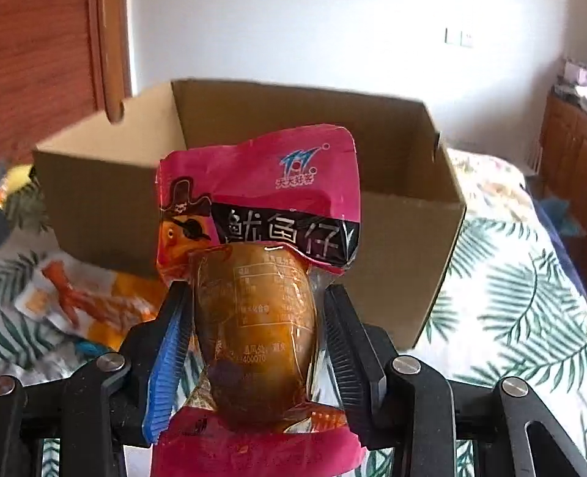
[INFO] the surface at (94,80) z-depth: 1063 mm
[INFO] spatial distance the surface at (94,80) to the surface at (131,114): 961 mm
[INFO] lens-to-surface at (552,180) distance: 1571 mm
[INFO] the surface at (492,222) depth value: 388 mm
